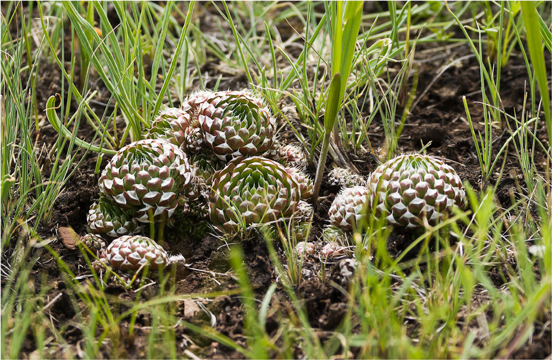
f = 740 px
Prompt: How far is the cluster of succulent rosette near x=247, y=184 to the succulent rosette near x=415, y=190? Use a full sentence.
Response: The straight-line distance between the cluster of succulent rosette near x=247, y=184 and the succulent rosette near x=415, y=190 is 8.9 centimeters.

Prompt: What length does the cluster of succulent rosette near x=247, y=184 have? Use a full sentence.
Response: The true length of the cluster of succulent rosette near x=247, y=184, not its pixel size, is 19.7 centimeters.

Prompt: Does the succulent rosette near x=415, y=190 stretch wider than 9.7 centimeters? Return a boolean.
Response: False

Prompt: How wide is the plant stem near x=320, y=169, for grasping purposes? Use a full sentence.
Response: The width across the plant stem near x=320, y=169 works out to 0.4 centimeters.

